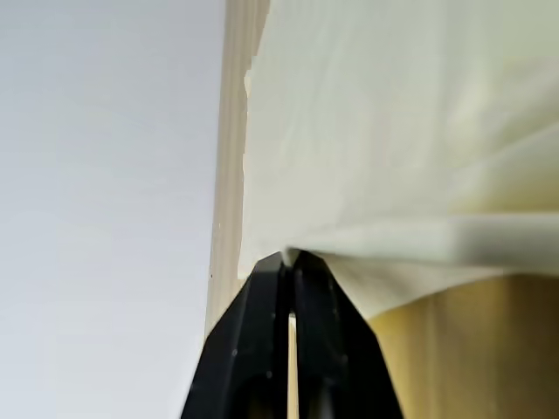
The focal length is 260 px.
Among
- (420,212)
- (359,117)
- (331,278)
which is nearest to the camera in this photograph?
(331,278)

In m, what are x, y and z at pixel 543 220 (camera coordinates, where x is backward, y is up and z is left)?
(-0.075, 0.002, -0.075)

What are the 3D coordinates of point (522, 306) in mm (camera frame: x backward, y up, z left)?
(-78, -24, -71)

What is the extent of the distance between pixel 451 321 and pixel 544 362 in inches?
1.01

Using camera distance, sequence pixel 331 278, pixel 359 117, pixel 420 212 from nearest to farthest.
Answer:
pixel 331 278
pixel 420 212
pixel 359 117

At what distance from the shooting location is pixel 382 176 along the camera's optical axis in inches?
5.23

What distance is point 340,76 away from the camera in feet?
0.59

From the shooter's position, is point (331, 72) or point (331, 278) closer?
point (331, 278)

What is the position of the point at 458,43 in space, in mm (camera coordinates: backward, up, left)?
(-104, 73, -70)

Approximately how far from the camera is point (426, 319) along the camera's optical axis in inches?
3.97

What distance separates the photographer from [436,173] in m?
0.11

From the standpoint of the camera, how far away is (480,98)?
9.5 cm

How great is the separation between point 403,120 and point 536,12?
54 mm

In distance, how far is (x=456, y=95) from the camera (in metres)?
0.10

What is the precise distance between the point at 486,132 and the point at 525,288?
53 millimetres

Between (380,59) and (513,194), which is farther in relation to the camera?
(380,59)

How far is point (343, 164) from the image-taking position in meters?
0.16

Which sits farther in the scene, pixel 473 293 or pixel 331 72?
pixel 331 72

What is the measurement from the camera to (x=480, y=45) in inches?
3.79

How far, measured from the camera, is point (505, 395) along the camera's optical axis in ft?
0.27

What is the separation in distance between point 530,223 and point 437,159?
0.138ft

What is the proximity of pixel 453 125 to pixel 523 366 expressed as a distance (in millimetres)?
86

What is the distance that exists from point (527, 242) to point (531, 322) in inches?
0.94
